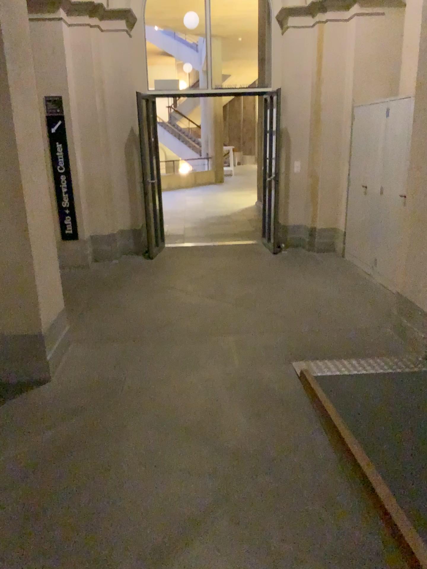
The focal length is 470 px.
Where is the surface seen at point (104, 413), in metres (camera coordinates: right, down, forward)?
(-0.65, 0.81, 2.83)

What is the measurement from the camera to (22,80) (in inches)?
112

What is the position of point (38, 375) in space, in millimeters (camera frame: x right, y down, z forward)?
(-1186, 661, 3217)

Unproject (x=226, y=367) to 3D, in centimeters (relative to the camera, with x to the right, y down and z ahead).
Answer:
(10, 63, 338)

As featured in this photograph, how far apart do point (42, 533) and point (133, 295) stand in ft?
10.0

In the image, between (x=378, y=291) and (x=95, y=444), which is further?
(x=378, y=291)

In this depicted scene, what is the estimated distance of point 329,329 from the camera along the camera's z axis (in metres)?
3.94

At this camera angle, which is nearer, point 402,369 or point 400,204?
point 402,369

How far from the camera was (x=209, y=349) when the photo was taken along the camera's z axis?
12.0 ft

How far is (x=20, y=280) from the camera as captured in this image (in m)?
3.10

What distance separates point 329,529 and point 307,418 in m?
0.81

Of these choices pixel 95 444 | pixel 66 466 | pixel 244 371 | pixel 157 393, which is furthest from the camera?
pixel 244 371

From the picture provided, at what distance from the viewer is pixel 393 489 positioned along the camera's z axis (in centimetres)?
200

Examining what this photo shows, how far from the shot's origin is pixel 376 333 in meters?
3.82

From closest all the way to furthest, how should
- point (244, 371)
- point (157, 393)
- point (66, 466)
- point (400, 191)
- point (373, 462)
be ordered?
point (373, 462)
point (66, 466)
point (157, 393)
point (244, 371)
point (400, 191)

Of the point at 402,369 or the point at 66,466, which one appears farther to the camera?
the point at 402,369

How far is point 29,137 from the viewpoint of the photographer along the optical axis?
9.85 ft

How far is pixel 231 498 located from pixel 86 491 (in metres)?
0.67

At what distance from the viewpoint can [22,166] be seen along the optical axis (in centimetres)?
294

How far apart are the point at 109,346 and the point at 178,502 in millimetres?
1806

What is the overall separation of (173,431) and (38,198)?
1800 mm

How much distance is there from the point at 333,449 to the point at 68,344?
7.41 ft

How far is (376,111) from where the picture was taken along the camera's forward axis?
488 centimetres
